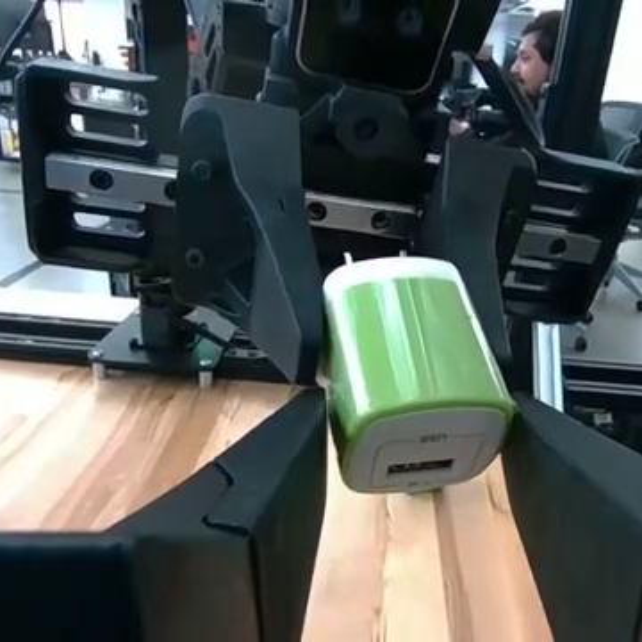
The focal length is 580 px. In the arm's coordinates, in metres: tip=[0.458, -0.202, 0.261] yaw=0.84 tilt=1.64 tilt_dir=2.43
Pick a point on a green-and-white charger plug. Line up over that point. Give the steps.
Green-and-white charger plug: at (421, 407)
Where the gripper would land: (413, 427)
Error right in the image ~ -0.002 m
Error up in the image ~ -0.016 m (measured in the arm's xy plane; from this camera angle, the point appears above the landing spot)
Image right, in the arm's axes = (cos(yaw), sin(yaw)) = (cos(0.84), sin(0.84)) = (0.667, 0.745)
Image up, in the arm's axes = (-sin(yaw), cos(yaw)) = (-0.745, 0.667)
Move = error right * image right + error up * image up = -0.002 * (0.667, 0.745) + (-0.016) * (-0.745, 0.667) = (0.011, -0.012) m
Goal = tip + move = (0.458, -0.202) + (0.011, -0.012) = (0.469, -0.214) m
Distance to move = sqrt(0.011**2 + (-0.012)**2) = 0.016 m
Already lined up (within 0.02 m)? 0.016 < 0.02, so yes
